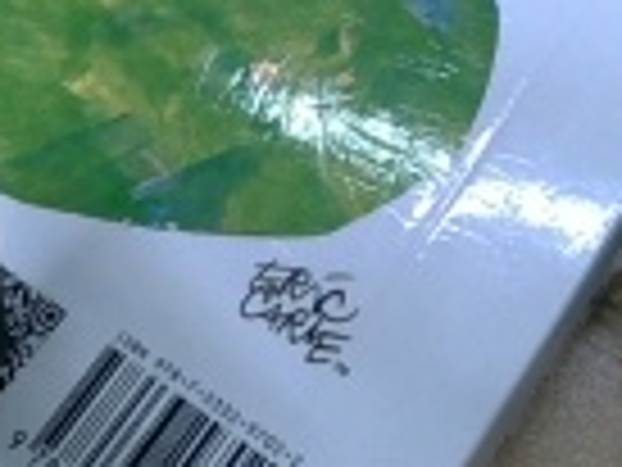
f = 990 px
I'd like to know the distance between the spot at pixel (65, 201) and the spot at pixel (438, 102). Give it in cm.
4.0
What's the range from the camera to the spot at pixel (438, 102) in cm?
10.1
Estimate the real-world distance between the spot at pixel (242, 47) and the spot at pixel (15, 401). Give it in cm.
4.4
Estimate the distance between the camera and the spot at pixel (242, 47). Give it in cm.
10.8
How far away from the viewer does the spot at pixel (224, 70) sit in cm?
10.6
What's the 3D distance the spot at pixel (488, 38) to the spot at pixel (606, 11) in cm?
1.2
